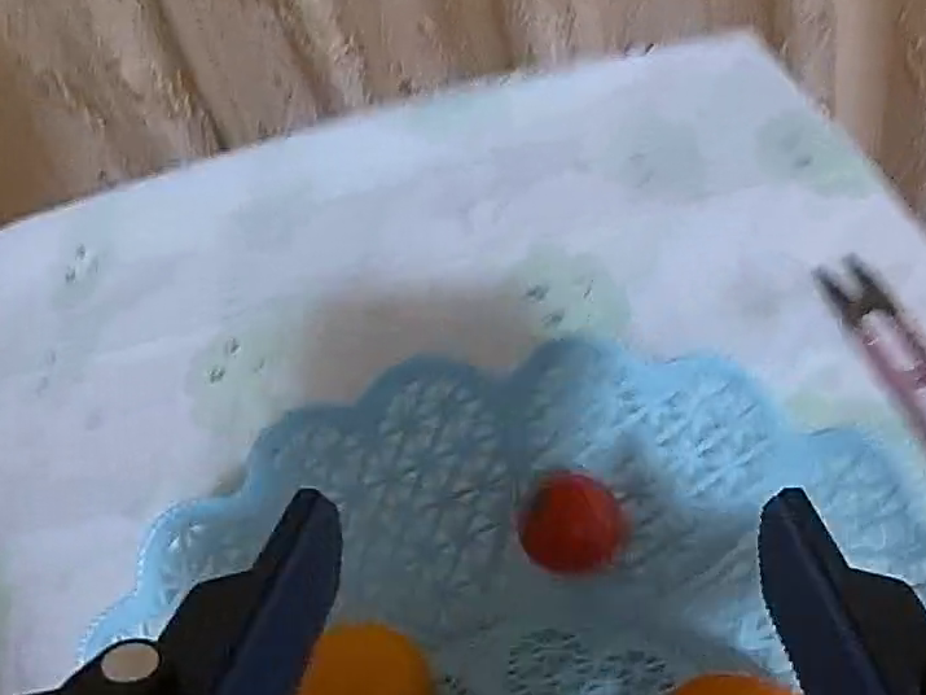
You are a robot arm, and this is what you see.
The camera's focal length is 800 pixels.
Q1. Find the blue basket located at (424, 440) in the image. Is the red tomato located at (573, 520) to the right or left of it? Answer in JSON.
A1. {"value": "right"}

Q2. Would the red tomato located at (573, 520) turn out too wide for fingers spreading to 2 in? Answer in JSON.
A2. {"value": false}

Q3. Which is it in the photo: is the pink snips located at (922, 381) to the left or to the right of the red tomato located at (573, 520)? Answer in JSON.
A3. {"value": "right"}

Q4. Which way, up or down in the image, would the pink snips located at (922, 381) have to slide to end up at the red tomato located at (573, 520)? Answer in JSON.
A4. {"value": "down"}

